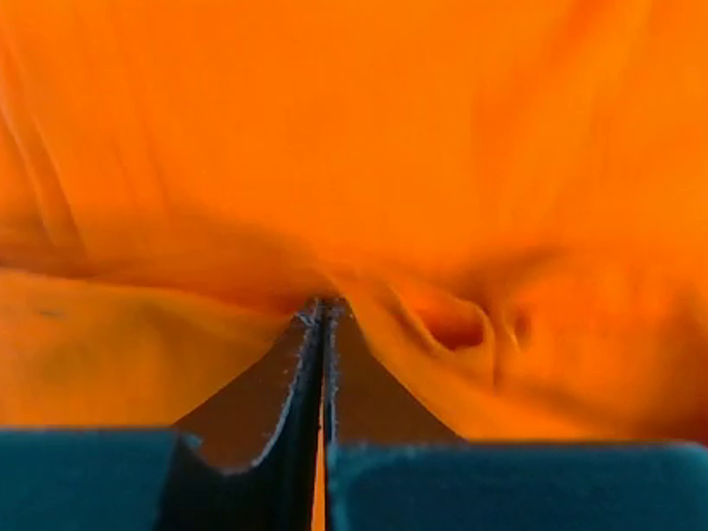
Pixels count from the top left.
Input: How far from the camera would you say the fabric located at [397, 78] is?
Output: 5.5 in
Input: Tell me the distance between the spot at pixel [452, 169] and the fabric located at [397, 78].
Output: 0.9 in
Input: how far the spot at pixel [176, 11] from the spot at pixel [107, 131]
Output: 1.1 in
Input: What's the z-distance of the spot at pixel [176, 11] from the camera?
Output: 5.0 in
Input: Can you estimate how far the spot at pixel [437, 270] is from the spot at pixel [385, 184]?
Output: 1.0 in
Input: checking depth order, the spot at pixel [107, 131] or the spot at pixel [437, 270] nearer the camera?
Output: The spot at pixel [107, 131]
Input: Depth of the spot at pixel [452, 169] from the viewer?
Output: 5.8 in
